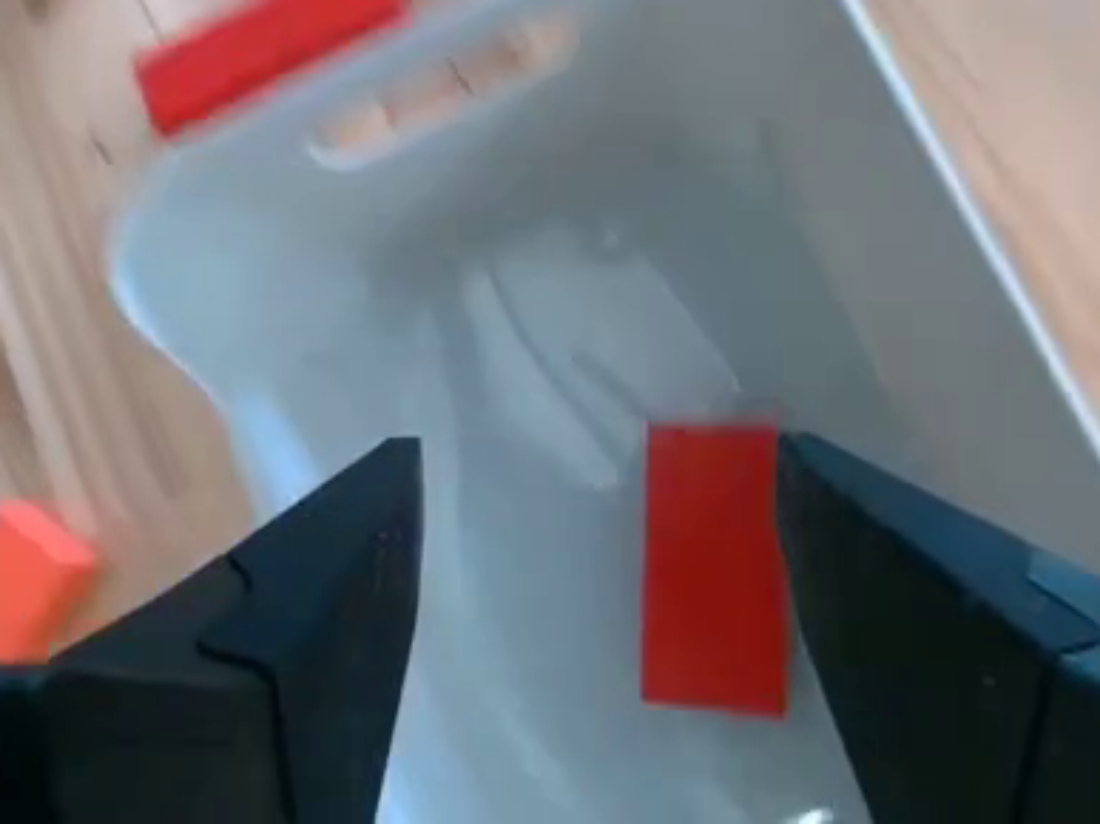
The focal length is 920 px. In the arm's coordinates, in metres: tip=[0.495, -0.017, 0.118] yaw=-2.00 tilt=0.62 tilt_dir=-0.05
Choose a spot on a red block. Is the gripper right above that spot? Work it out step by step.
Red block: pixel (717, 569)
Where the gripper would land: (685, 493)
Offset right in the image ≈ 0.007 m
Offset up in the image ≈ -0.017 m
Image right, in the arm's axes = (cos(yaw), sin(yaw)) = (cos(-2.00), sin(-2.00)) = (-0.416, -0.909)
Image up, in the arm's axes = (-sin(yaw), cos(yaw)) = (0.909, -0.416)
Move = offset right × image right + offset up × image up = 0.007 × (-0.416, -0.909) + (-0.017) × (0.909, -0.416) = (-0.018, 0.001) m
Target = tip + move = (0.495, -0.017) + (-0.018, 0.001) = (0.477, -0.016) m
Distance to move = √((-0.018)² + 0.001²) = 0.018 m
Lined up (within 0.02 m)? 0.018 < 0.02, so yes
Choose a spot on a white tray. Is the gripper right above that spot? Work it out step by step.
White tray: pixel (930, 259)
Where the gripper would land: (685, 493)
Offset right in the image ≈ 0.048 m
Offset up in the image ≈ 0.040 m
Image right, in the arm's axes = (cos(yaw), sin(yaw)) = (cos(-2.00), sin(-2.00)) = (-0.416, -0.909)
Image up, in the arm's axes = (-sin(yaw), cos(yaw)) = (0.909, -0.416)
Move = offset right × image right + offset up × image up = 0.048 × (-0.416, -0.909) + 0.040 × (0.909, -0.416) = (0.016, -0.060) m
Target = tip + move = (0.495, -0.017) + (0.016, -0.060) = (0.511, -0.077) m
Distance to move = √(0.016² + (-0.060)²) = 0.062 m
Lined up (within 0.02 m)? 0.062 ≥ 0.02, so no
